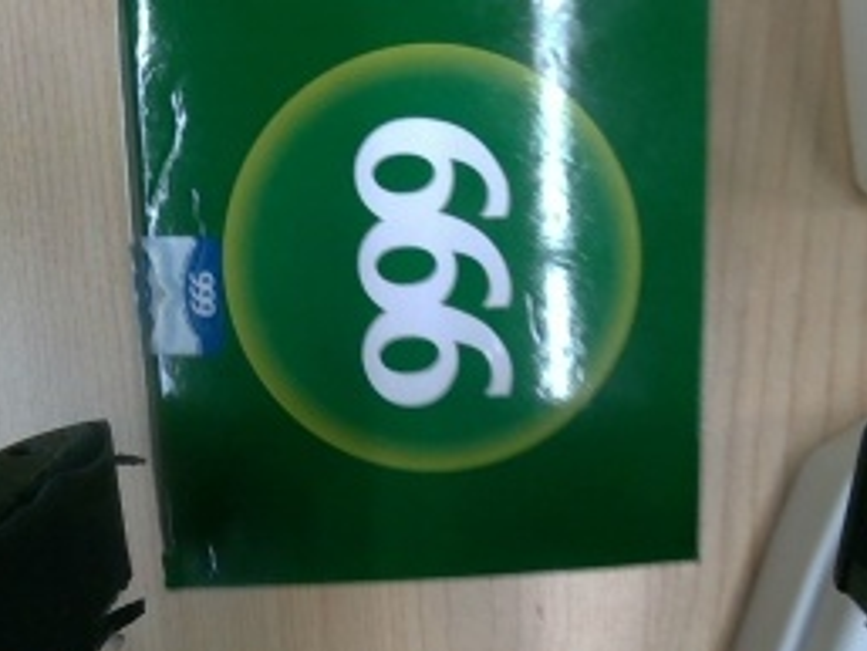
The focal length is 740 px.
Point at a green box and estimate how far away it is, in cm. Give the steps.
Location: (420, 163)
Opposite edges: (140, 293), (700, 293)
Size in the image = 700 - 140 = 560 px
Physical size ≈ 7.3 cm
Distance = focal length × physical size / size in the image = 740 × 7.3 / 560 = 9.6 cm
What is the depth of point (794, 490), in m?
0.180
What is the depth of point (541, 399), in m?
0.098
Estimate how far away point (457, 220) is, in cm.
9.4
